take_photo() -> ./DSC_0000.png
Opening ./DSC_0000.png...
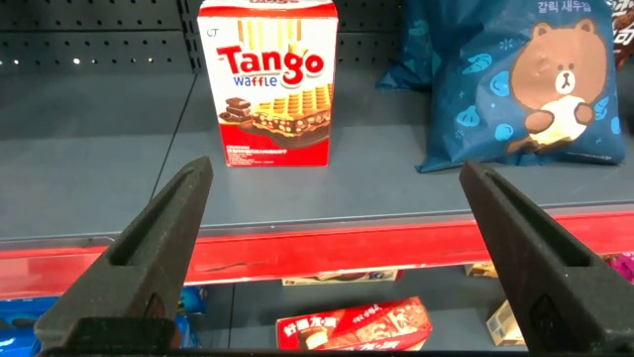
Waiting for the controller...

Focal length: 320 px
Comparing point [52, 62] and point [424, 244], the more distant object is point [52, 62].
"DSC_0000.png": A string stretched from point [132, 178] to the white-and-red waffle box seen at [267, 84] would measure sixteen centimetres.
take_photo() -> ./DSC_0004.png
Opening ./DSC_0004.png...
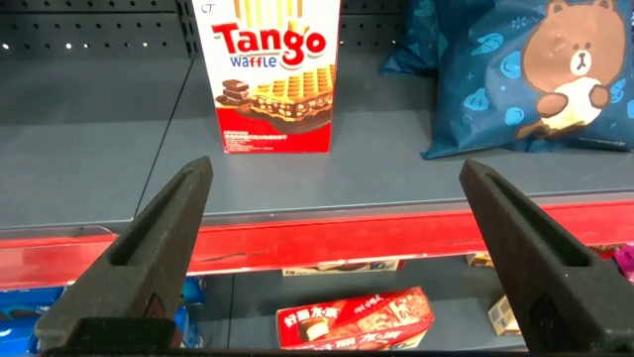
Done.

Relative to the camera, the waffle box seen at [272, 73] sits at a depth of twenty-five centimetres.
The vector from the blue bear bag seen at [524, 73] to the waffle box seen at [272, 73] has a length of twenty centimetres.
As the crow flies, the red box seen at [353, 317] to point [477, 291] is thirty-four centimetres.
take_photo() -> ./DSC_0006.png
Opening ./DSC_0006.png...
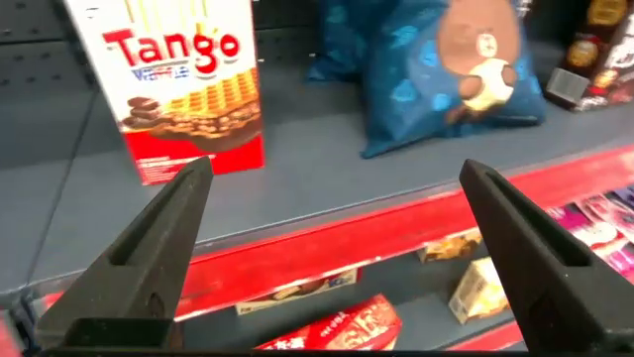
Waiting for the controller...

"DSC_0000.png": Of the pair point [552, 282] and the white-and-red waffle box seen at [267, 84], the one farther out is the white-and-red waffle box seen at [267, 84].
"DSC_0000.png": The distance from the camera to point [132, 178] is thirty centimetres.
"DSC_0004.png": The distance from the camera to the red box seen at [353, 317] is fifty-one centimetres.
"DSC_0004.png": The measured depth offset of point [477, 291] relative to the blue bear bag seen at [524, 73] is forty-two centimetres.
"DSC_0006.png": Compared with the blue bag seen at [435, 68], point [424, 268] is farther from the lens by forty-five centimetres.
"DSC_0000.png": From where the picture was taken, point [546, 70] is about twenty-seven centimetres away.
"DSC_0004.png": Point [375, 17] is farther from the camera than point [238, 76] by nineteen centimetres.
